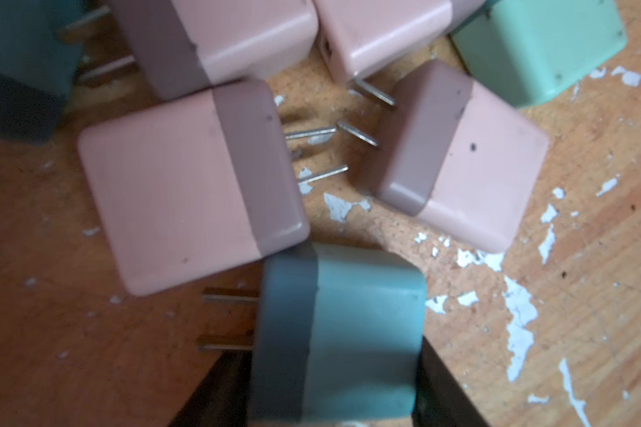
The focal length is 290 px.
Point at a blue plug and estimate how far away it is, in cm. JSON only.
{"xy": [337, 337], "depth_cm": 7.4}
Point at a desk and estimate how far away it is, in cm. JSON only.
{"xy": [629, 291], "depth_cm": 12.7}
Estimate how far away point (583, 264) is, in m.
0.122
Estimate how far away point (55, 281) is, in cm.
8.6
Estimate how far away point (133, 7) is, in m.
0.067
